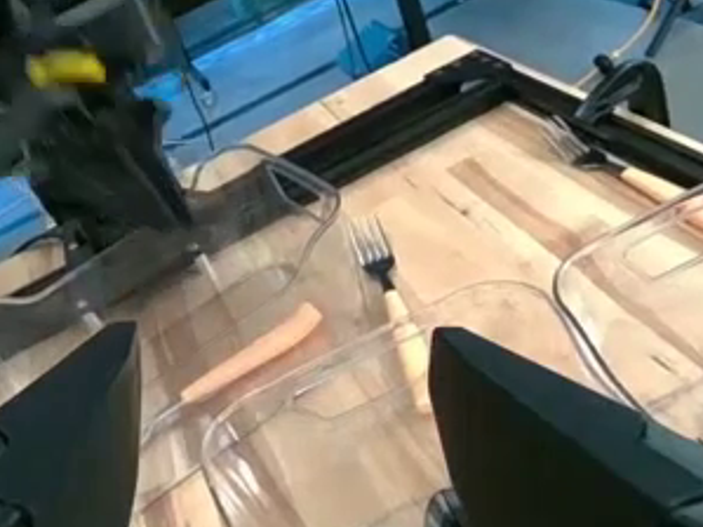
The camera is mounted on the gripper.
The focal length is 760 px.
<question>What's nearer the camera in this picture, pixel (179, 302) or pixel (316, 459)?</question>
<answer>pixel (316, 459)</answer>
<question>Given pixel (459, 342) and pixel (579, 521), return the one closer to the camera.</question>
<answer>pixel (579, 521)</answer>
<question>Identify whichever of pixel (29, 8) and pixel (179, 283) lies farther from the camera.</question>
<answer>pixel (179, 283)</answer>
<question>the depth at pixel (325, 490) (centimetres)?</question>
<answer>43.8</answer>
